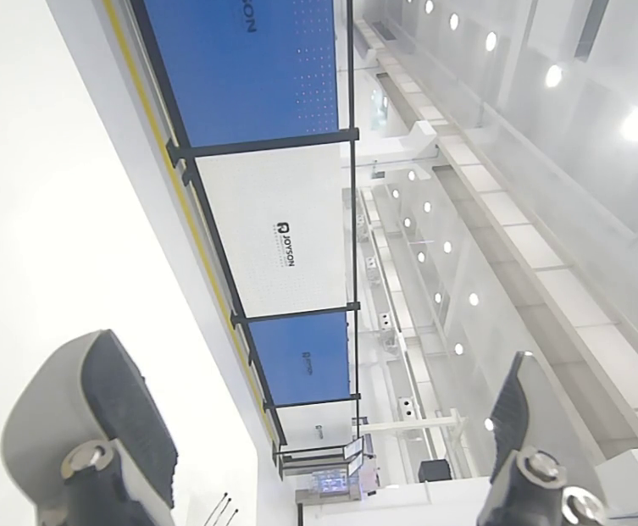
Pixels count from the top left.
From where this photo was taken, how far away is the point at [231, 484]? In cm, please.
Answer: 77.8 cm
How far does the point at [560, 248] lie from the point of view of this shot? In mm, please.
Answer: 3878 mm
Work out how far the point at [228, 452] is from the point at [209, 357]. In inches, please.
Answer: 10.7 in
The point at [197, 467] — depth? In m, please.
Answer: 0.574 m
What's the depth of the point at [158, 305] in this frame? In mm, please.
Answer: 471 mm
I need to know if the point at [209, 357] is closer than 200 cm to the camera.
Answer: yes
